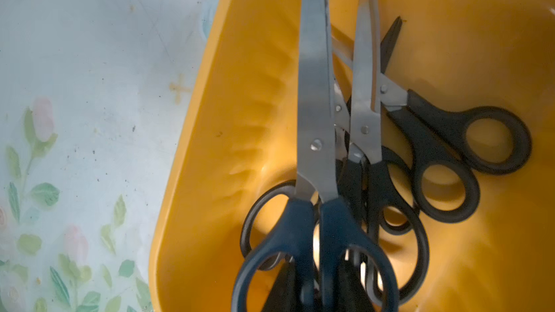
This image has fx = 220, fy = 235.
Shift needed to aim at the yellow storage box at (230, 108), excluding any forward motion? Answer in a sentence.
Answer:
The gripper is lined up with the yellow storage box at (230, 108) once it moves 4.5 centimeters left and 4.7 centimeters up.
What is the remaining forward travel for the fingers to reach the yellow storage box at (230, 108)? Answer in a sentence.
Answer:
The yellow storage box at (230, 108) lies ahead of the gripper tips, along the gripper axis, by 5.6 centimeters.
